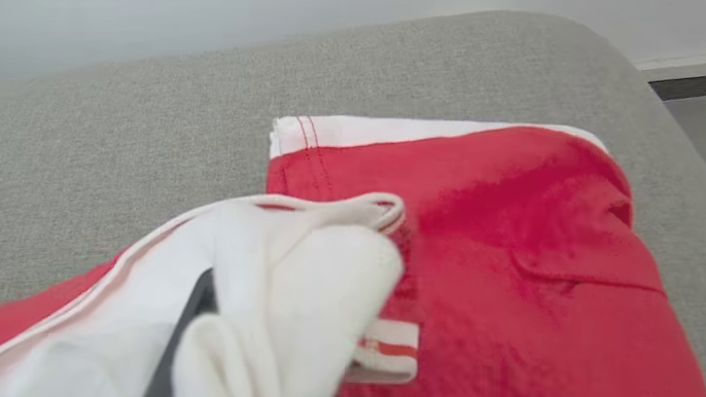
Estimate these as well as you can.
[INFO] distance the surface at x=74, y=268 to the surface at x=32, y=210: 5.3 cm
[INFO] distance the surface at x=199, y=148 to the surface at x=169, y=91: 6.4 cm
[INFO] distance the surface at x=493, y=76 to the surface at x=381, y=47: 7.4 cm
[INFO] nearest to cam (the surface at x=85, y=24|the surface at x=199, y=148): The surface at x=199, y=148
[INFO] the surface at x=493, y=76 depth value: 32.5 cm
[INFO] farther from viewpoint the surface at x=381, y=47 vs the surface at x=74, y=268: The surface at x=381, y=47
